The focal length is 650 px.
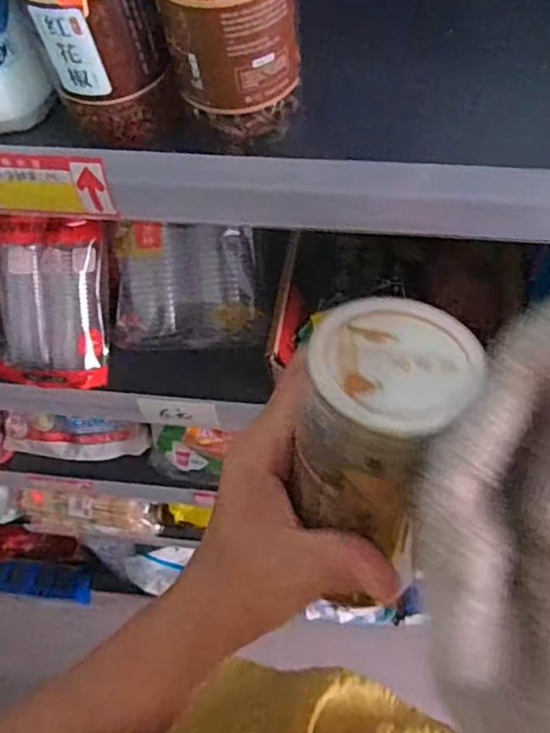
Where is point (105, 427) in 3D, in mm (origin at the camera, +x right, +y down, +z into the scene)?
(-207, 71, 806)

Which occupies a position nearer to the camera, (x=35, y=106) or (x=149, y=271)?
(x=35, y=106)

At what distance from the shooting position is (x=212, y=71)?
260 millimetres

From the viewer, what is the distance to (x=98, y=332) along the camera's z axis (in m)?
0.561

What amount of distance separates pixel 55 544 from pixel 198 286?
1084mm

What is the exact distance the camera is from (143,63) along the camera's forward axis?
277 millimetres

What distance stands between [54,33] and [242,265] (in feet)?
0.996

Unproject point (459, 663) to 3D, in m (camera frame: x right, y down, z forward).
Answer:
(0.035, 0.056, 0.131)

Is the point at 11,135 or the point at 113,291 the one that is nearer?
the point at 11,135

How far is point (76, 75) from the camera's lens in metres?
0.273

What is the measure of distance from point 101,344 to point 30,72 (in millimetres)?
292

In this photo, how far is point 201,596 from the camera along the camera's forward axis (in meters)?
0.273

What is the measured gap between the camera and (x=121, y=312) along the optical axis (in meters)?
0.558

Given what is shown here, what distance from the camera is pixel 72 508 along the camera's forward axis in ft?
3.551

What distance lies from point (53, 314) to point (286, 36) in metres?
0.374

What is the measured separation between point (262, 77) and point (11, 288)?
0.369 metres

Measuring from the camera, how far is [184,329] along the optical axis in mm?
560

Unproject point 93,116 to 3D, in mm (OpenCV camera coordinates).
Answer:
(-87, -119, 299)

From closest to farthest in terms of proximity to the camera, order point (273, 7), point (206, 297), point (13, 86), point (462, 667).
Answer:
point (462, 667)
point (273, 7)
point (13, 86)
point (206, 297)

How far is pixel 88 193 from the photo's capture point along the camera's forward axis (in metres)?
0.313

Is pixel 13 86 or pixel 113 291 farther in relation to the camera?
pixel 113 291

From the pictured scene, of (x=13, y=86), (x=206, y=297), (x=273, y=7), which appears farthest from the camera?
(x=206, y=297)

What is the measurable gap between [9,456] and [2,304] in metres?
0.354
